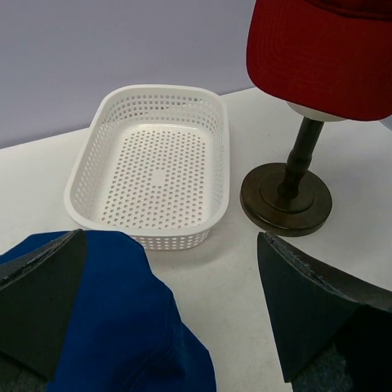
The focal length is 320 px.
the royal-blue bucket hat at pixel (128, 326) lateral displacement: left 0.030 m
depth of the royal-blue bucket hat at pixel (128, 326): 0.207 m
